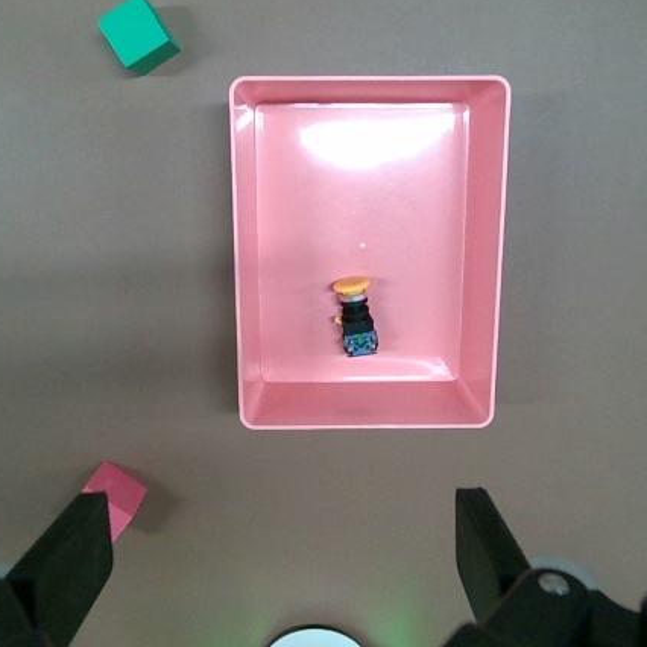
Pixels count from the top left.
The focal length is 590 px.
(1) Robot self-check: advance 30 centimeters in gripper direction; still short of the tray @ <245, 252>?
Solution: Yes.
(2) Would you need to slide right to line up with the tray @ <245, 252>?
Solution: No.
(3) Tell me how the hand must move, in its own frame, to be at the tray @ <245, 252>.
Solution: Left: 6.0 centimeters, up: 4.3 centimeters, forward: 41.9 centimeters.
